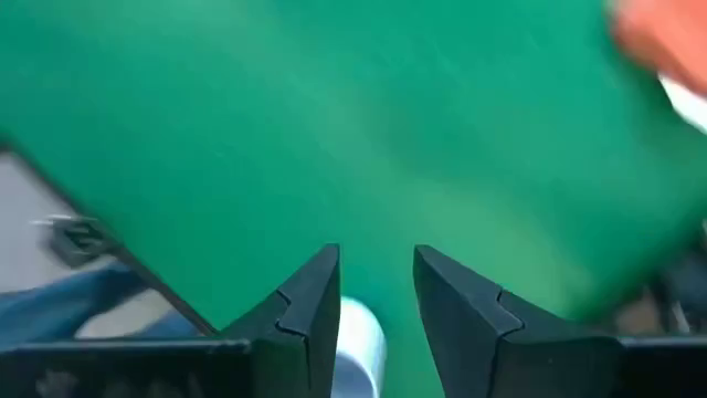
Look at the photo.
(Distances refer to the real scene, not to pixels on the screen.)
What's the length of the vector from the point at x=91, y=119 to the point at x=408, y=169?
14.4 inches
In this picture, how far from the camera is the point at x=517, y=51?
11.9 inches
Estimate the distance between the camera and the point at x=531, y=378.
2.1 inches
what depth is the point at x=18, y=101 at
16.9 inches
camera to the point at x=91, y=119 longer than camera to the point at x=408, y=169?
Yes
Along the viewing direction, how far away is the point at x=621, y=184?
12.0 inches
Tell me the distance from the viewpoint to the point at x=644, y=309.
11.9 inches
